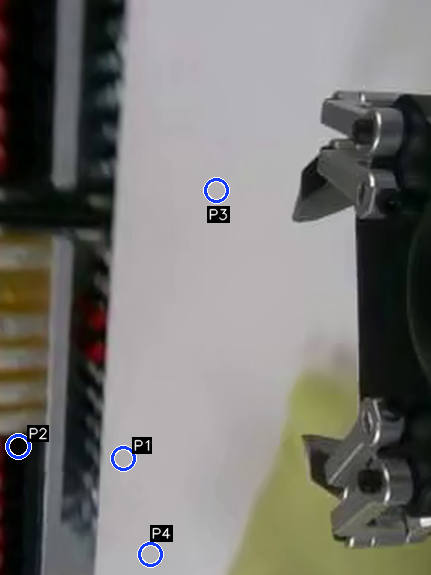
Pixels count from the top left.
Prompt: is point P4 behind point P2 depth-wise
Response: no

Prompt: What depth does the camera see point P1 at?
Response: 61.7 cm

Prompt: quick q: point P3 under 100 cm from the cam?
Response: yes

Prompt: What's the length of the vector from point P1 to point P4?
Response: 11.5 cm

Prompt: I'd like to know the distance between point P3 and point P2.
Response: 94.6 cm

